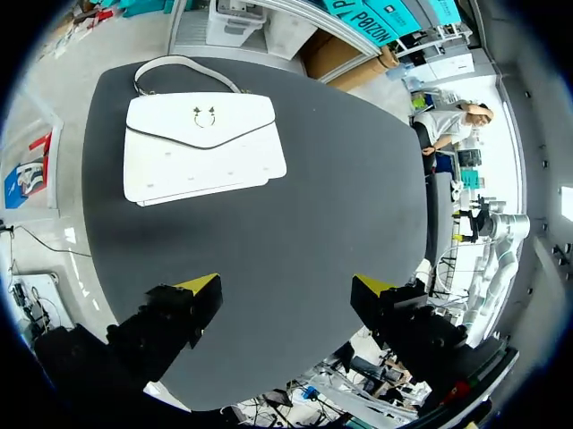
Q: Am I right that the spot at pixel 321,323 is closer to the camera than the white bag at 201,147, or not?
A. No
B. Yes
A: A
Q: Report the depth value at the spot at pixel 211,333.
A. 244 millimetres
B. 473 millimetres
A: A
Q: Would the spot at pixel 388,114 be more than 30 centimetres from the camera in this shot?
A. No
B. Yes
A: B
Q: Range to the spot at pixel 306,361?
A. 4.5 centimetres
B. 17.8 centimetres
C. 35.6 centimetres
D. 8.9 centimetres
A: C
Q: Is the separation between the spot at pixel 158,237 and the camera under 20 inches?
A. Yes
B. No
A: A
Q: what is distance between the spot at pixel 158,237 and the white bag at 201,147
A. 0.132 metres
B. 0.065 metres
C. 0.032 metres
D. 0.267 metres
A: A
